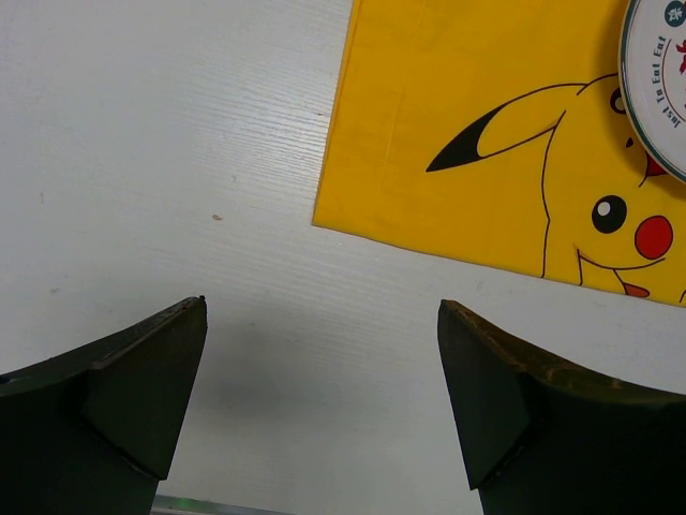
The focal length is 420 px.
(1) Say the depth of the spot at pixel (182, 255). Reply in plain English.
Solution: The spot at pixel (182, 255) lies at roughly 29.1 cm from the camera.
(2) Say the depth of the spot at pixel (168, 443). Reply in plain English.
Solution: The spot at pixel (168, 443) lies at roughly 11.8 cm from the camera.
(3) Say the depth of the spot at pixel (272, 498). Reply in plain English.
Solution: The spot at pixel (272, 498) lies at roughly 31.6 cm from the camera.
(4) Say the depth of the spot at pixel (165, 194). Reply in plain English.
Solution: The spot at pixel (165, 194) lies at roughly 28.6 cm from the camera.
(5) Say the depth of the spot at pixel (662, 268). Reply in plain English.
Solution: The spot at pixel (662, 268) lies at roughly 33.2 cm from the camera.
(6) Say the depth of the spot at pixel (622, 390). Reply in plain English.
Solution: The spot at pixel (622, 390) lies at roughly 7.1 cm from the camera.
